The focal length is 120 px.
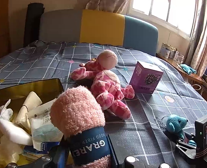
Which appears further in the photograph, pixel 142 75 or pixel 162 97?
pixel 162 97

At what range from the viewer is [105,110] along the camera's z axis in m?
0.342

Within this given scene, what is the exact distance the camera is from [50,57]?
601 millimetres

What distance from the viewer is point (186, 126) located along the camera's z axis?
360 millimetres

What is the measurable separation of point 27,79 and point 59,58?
0.828 feet

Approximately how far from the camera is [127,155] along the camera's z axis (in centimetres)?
7.7

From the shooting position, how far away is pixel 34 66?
1.683 ft

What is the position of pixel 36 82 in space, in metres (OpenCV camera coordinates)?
(-0.210, -0.014, 0.326)

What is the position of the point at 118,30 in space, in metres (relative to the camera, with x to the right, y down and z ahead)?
(0.145, -0.483, 0.975)

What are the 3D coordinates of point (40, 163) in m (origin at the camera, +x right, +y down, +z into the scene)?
(-0.042, 0.052, 0.056)

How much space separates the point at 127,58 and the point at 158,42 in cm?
87.9

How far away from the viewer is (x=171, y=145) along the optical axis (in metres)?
0.265

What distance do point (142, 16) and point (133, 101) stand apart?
1.254 meters

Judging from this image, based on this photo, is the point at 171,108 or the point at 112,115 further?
the point at 171,108

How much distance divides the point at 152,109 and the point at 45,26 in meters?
1.033

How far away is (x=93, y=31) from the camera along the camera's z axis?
947mm

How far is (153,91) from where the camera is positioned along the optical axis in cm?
48.5

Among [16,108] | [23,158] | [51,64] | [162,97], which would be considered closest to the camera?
[23,158]

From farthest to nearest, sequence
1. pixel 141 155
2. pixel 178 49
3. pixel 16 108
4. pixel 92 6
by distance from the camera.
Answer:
pixel 178 49
pixel 92 6
pixel 16 108
pixel 141 155

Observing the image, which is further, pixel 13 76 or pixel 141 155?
pixel 13 76

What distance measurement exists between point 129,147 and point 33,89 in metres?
0.335

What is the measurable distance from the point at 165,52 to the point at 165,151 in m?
1.325

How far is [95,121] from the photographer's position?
92 millimetres
